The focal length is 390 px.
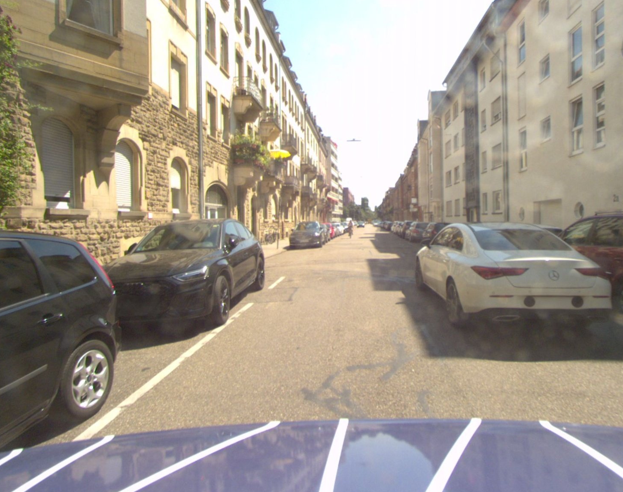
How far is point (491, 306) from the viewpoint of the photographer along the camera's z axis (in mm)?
4317

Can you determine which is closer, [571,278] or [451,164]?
[571,278]

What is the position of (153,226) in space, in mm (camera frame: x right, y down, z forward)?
(-4888, -646, 12823)

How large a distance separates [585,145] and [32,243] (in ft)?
55.4

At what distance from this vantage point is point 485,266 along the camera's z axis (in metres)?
4.69

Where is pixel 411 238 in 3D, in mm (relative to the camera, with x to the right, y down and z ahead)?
(7206, -558, 26997)

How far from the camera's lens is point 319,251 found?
21224 millimetres

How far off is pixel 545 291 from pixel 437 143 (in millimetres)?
37969

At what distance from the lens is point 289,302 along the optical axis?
26.7 ft

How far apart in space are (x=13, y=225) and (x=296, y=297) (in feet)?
18.2

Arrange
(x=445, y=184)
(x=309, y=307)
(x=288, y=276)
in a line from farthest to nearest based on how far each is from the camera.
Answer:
1. (x=445, y=184)
2. (x=288, y=276)
3. (x=309, y=307)

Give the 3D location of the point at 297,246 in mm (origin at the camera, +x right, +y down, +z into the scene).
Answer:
(-702, -1, 23077)

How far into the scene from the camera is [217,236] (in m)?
7.07

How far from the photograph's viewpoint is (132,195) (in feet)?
39.7

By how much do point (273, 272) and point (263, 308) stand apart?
17.9ft

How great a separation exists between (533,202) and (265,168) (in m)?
14.3

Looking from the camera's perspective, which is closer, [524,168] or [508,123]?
[524,168]

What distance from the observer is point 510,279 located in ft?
14.0

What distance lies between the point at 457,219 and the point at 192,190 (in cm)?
2444

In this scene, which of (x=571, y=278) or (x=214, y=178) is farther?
(x=214, y=178)

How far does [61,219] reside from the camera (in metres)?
8.93

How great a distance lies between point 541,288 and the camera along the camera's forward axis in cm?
412

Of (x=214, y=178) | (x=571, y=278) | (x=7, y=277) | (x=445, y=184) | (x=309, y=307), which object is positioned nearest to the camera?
(x=7, y=277)
